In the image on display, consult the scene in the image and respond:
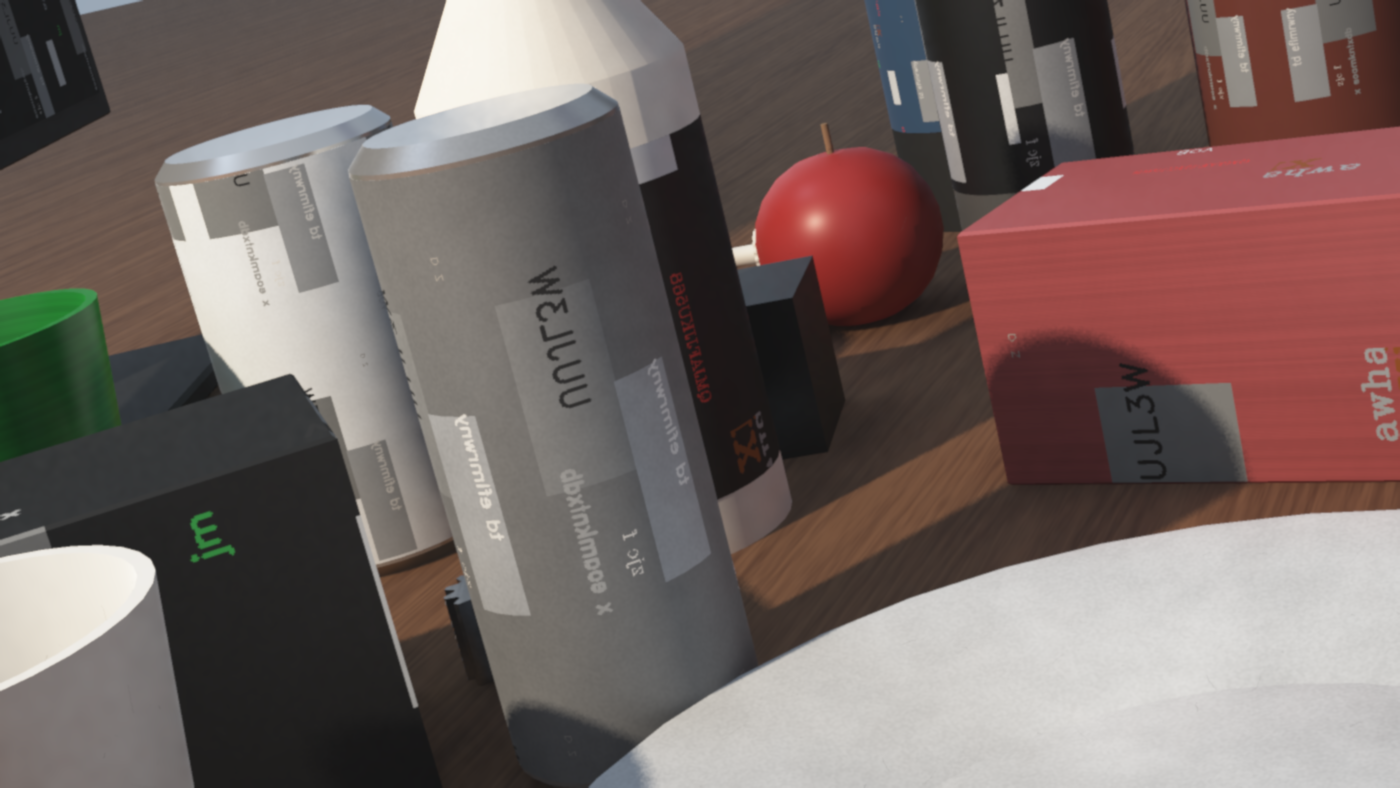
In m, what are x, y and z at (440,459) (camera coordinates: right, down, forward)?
(-0.050, 0.013, 0.392)

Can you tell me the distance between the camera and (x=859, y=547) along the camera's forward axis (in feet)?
1.640

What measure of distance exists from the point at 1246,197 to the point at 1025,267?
5.5 centimetres

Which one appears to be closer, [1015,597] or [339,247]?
[1015,597]

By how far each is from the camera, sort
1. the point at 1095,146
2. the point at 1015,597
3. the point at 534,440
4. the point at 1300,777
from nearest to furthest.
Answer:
the point at 1300,777
the point at 534,440
the point at 1015,597
the point at 1095,146

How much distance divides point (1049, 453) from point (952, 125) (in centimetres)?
18.3

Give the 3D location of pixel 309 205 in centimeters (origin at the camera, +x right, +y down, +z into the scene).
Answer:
(-10.2, -4.9, 53.3)

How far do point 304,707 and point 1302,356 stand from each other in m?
0.233

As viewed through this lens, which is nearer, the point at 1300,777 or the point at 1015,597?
the point at 1300,777

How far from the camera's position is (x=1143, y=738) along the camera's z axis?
367 millimetres

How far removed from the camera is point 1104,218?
0.477 m

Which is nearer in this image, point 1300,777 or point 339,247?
point 1300,777

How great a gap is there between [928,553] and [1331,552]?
110mm

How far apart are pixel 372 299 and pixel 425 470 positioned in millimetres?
50

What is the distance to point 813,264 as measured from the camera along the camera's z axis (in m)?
0.604

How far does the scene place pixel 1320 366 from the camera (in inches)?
18.08

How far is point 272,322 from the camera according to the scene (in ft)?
1.771

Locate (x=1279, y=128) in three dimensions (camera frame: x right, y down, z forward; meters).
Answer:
(0.185, -0.085, 0.649)

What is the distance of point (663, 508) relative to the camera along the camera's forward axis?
0.389 m

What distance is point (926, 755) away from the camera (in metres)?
0.375

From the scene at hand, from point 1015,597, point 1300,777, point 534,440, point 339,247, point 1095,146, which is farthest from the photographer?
point 1095,146

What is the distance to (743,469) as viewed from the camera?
1.693ft

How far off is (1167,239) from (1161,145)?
401 mm
